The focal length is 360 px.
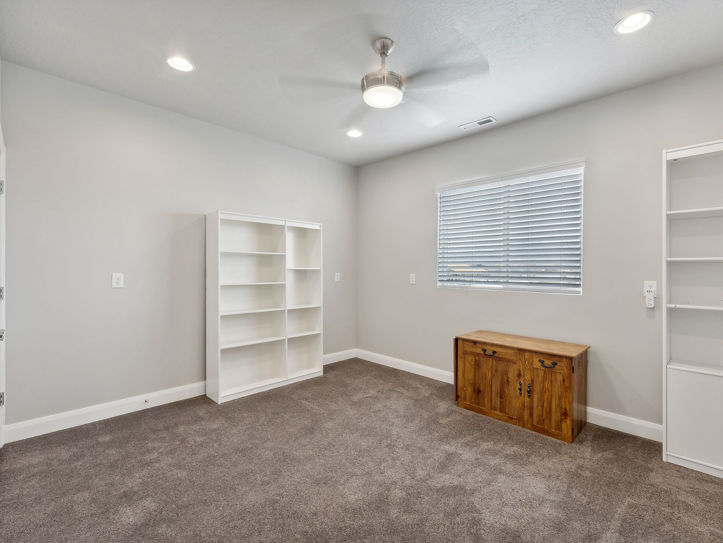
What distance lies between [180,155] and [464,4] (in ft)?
9.39

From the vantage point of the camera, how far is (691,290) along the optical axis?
2.48m

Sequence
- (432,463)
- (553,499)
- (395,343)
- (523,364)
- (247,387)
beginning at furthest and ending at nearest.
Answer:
(395,343)
(247,387)
(523,364)
(432,463)
(553,499)

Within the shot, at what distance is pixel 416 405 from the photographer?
11.2ft

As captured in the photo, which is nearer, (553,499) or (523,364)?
(553,499)

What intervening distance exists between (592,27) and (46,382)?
454cm

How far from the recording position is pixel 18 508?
6.58 ft

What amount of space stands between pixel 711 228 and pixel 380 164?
11.4 ft

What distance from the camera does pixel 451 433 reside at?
111 inches

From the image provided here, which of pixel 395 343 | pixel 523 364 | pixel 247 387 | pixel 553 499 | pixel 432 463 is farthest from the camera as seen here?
pixel 395 343

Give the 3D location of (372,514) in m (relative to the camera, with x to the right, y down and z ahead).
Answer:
(0.06, 1.29, 1.91)

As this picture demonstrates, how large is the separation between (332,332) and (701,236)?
3.85m

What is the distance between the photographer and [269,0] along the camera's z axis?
2.01 metres

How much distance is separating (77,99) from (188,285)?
5.79 ft

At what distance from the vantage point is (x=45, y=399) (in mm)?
2886

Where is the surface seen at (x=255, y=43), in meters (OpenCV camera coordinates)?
(-0.69, -1.49, 2.38)

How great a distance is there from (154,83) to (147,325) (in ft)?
6.81

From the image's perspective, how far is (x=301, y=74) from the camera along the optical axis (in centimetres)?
274

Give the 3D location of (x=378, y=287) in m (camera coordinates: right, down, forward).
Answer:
(0.24, 0.22, 4.88)

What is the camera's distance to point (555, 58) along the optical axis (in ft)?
7.90

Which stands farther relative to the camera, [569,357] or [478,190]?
[478,190]

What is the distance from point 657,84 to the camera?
2.64 metres

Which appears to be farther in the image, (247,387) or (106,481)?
(247,387)
